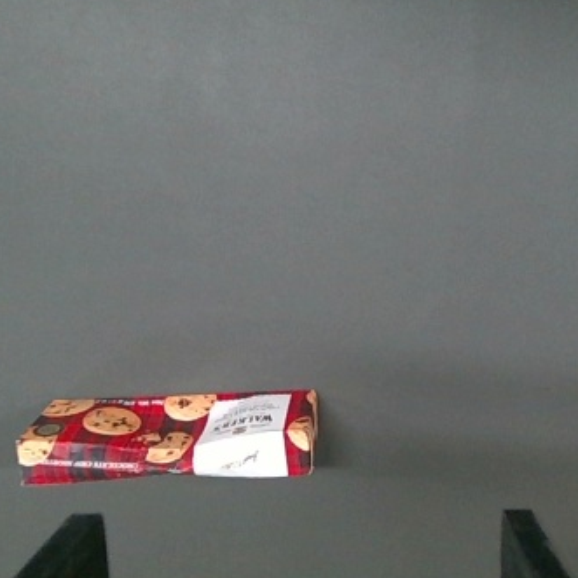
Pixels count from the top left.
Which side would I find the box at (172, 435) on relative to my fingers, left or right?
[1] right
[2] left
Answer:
[2] left
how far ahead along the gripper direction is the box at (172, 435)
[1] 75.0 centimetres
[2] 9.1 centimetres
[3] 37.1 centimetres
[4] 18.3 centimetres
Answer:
[3] 37.1 centimetres
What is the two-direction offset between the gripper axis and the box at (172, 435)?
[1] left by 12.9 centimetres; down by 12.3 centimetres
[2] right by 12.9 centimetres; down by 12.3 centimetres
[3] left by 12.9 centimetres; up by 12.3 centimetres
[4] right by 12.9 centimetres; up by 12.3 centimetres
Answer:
[1] left by 12.9 centimetres; down by 12.3 centimetres
